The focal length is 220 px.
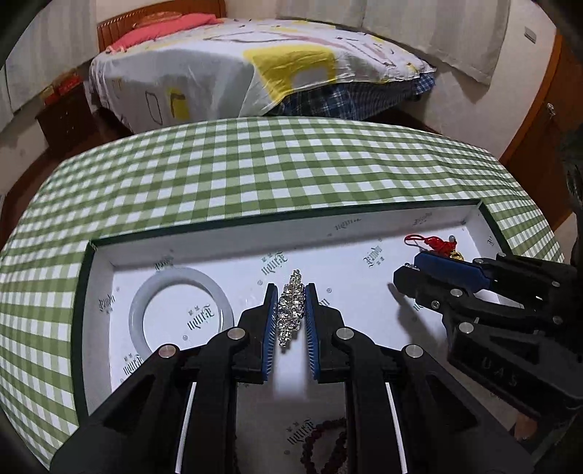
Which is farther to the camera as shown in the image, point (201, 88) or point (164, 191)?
point (201, 88)

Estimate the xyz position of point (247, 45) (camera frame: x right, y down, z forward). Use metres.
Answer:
(-0.079, -0.338, 0.289)

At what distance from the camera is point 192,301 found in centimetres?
12.7

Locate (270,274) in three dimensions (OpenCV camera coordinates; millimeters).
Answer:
(-14, 25, 142)

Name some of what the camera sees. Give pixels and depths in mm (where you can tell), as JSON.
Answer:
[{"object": "white tray", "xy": [255, 237], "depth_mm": 138}, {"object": "green checked tablecloth", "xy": [255, 164], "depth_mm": 230}, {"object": "pale jade bangle", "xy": [182, 310]}, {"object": "long rhinestone brooch", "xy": [290, 310], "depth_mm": 124}]

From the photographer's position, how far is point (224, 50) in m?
0.264

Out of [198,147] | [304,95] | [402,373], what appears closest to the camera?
[402,373]

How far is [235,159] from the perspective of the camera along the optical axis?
23.3 centimetres

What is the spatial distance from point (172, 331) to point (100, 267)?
0.070 meters

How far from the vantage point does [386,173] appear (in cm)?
23.4

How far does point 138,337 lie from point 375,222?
0.587 feet

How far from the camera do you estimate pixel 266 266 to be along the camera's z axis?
145mm

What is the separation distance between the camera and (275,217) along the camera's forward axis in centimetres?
13.0

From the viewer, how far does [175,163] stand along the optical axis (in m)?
0.225

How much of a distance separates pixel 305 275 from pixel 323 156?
15.7cm

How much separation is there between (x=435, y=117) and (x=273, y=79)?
4.902 feet

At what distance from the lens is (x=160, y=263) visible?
136 mm
